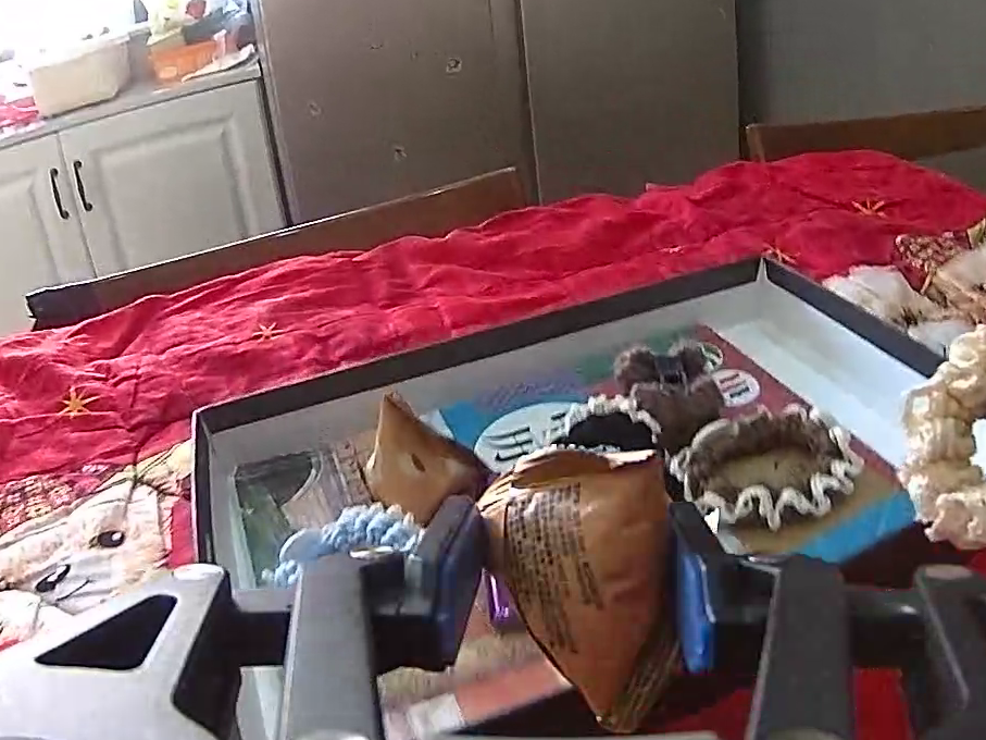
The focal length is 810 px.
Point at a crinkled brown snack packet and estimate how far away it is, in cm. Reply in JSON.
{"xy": [575, 522], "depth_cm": 13.4}
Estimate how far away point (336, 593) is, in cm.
9.2
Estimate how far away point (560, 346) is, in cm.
41.9
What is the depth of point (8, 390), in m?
0.447
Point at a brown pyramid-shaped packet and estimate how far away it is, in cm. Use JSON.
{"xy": [417, 468], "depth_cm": 31.6}
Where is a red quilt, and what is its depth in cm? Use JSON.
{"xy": [13, 483], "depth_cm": 36.2}
